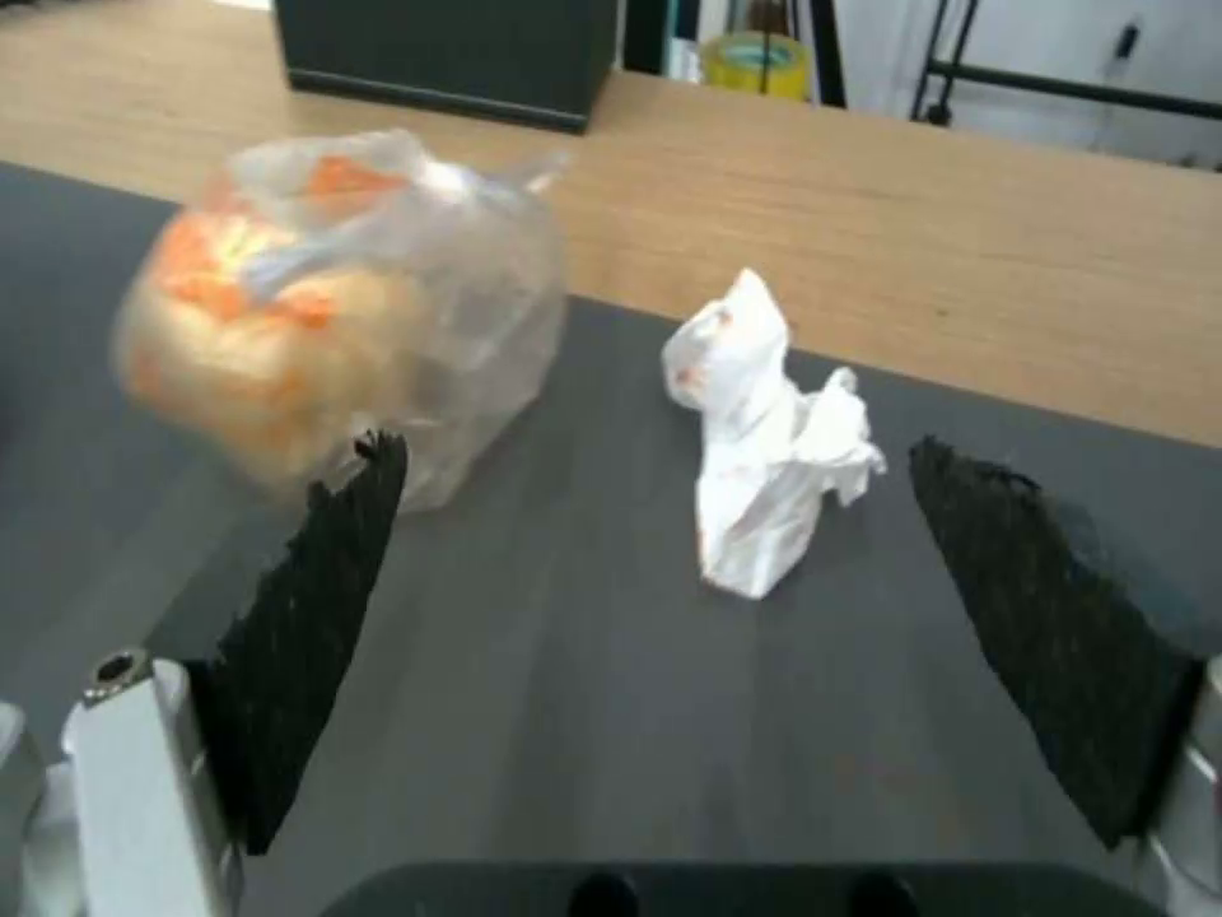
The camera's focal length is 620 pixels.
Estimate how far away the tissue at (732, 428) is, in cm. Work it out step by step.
True span ≈ 7.0 cm
Endpoints: (662, 356), (818, 515)
Span in the image = √((818 − 662)² + (515 − 356)²) = 223 px
Depth = focal length × true span ÷ span in the image = 620 × 7.0 ÷ 223 = 19.5 cm
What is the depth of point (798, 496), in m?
0.18
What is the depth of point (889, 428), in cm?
23.7
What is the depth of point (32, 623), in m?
0.16
